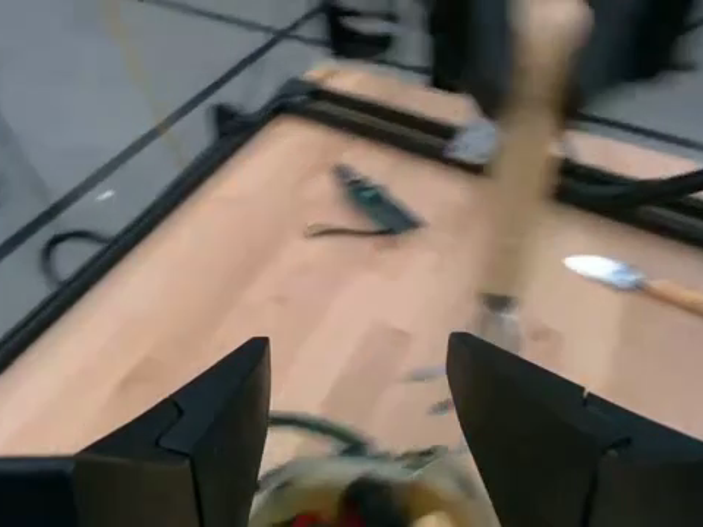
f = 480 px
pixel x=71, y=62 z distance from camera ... 263 cm
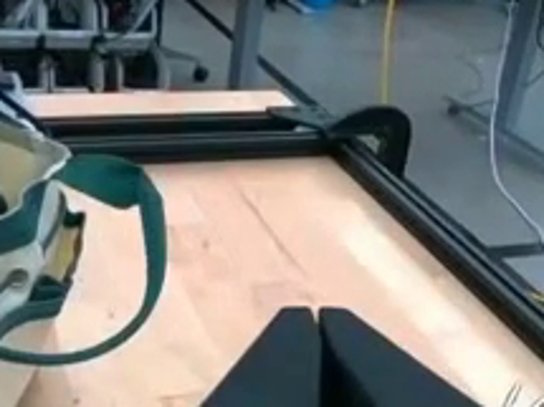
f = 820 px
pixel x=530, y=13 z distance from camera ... 304 cm
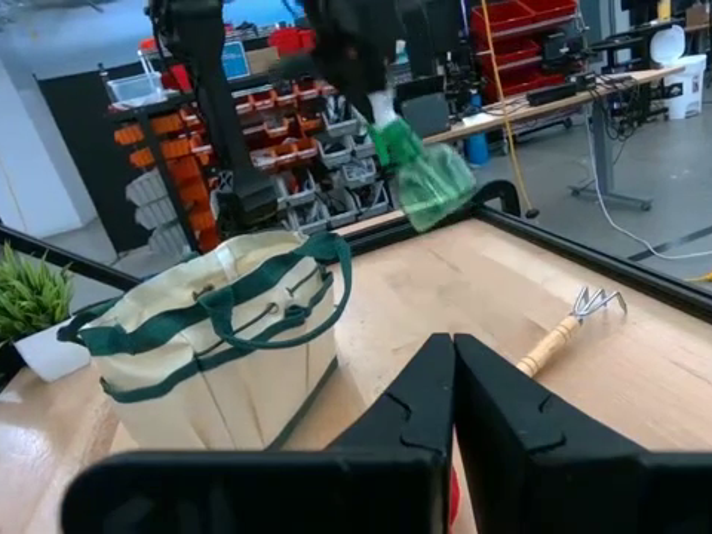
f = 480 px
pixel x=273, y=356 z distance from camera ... 39 cm
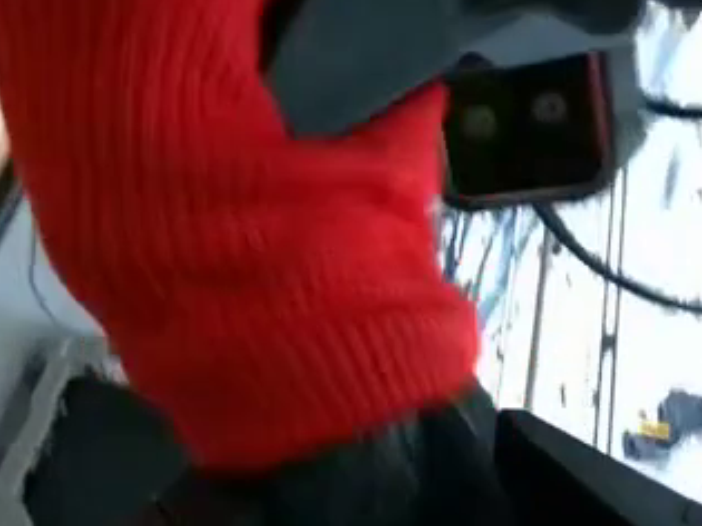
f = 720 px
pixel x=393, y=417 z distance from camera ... 9 cm
